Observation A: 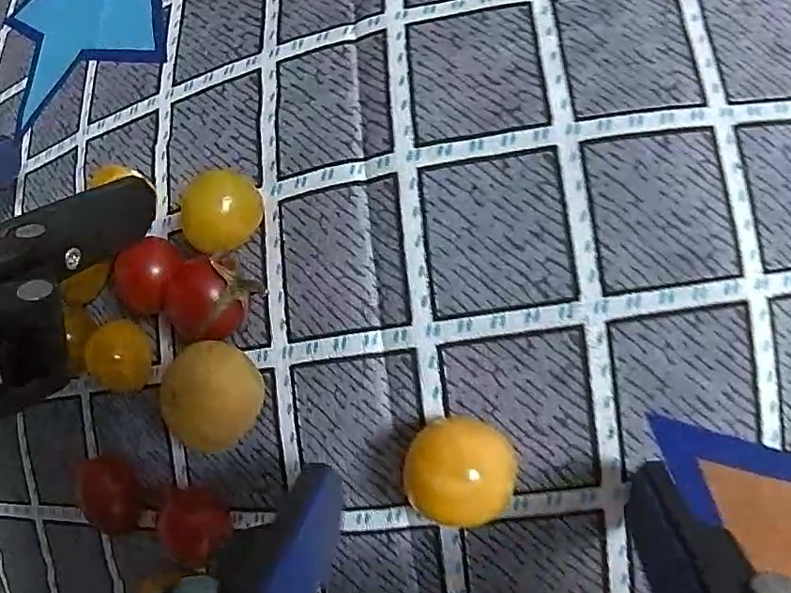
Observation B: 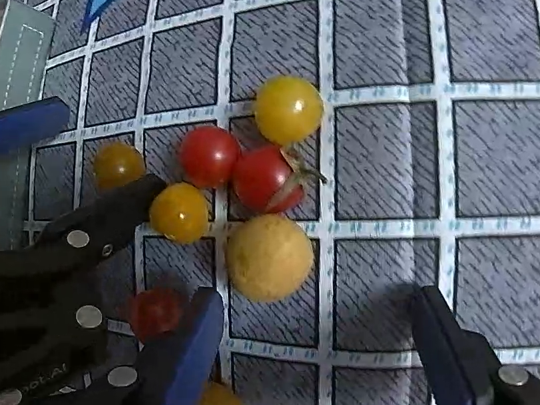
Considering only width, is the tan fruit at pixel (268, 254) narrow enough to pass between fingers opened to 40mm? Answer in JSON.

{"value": true}

